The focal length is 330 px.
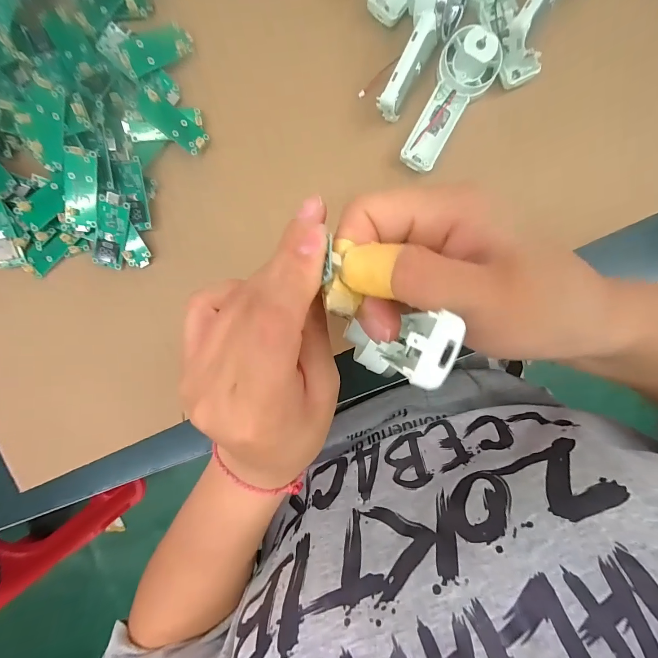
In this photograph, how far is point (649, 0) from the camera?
0.231 metres

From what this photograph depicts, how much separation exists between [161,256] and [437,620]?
26.3cm

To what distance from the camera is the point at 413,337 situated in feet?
0.326

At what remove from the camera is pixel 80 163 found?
0.211 m

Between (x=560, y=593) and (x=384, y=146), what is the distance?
264 millimetres

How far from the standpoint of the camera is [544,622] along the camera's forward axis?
4.92 inches

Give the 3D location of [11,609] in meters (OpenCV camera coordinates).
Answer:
(-1.036, 0.916, 1.066)

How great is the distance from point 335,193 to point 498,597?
0.243 meters

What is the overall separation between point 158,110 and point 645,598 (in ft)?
1.145

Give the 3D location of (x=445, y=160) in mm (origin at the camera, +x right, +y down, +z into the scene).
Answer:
(85, -123, 237)

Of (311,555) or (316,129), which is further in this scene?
(316,129)

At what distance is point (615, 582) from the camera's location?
0.410 ft

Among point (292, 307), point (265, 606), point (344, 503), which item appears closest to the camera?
point (292, 307)

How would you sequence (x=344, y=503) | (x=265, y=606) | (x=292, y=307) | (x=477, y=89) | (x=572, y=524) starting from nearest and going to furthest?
(x=292, y=307) < (x=572, y=524) < (x=265, y=606) < (x=344, y=503) < (x=477, y=89)

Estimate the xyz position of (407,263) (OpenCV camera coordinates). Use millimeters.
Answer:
(25, -21, 106)

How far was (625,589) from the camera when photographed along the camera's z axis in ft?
0.403

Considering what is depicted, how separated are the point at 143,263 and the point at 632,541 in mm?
308

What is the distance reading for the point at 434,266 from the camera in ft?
0.347

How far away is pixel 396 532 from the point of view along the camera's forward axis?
0.577 ft

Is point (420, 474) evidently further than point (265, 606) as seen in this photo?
Yes

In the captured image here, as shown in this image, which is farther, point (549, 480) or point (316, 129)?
point (316, 129)

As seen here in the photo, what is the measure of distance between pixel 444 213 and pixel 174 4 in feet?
0.856

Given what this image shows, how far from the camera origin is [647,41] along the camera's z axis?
0.768ft
